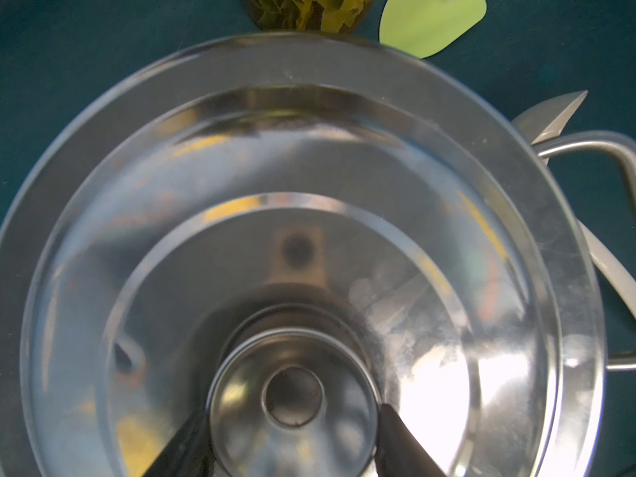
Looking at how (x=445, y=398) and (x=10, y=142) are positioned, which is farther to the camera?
(x=10, y=142)

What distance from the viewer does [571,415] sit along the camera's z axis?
0.386 feet

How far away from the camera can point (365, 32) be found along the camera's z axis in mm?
281

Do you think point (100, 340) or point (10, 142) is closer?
point (100, 340)

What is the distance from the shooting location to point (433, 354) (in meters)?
0.12

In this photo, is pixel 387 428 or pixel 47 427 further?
pixel 47 427

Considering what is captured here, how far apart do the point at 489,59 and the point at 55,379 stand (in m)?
0.40

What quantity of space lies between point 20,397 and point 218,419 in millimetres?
98

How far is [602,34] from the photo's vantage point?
0.956 feet

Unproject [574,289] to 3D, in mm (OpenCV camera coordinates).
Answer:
(108, 20, 121)

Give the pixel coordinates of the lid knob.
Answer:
[291,359]

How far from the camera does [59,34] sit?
0.27 meters

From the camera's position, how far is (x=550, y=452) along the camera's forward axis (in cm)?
11.6

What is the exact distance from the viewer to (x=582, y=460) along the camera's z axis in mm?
115

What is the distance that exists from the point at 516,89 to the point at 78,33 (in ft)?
1.48

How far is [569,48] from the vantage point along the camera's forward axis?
0.29 metres

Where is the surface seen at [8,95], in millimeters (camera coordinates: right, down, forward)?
(-328, -143, 264)

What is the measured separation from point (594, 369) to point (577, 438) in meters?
0.03
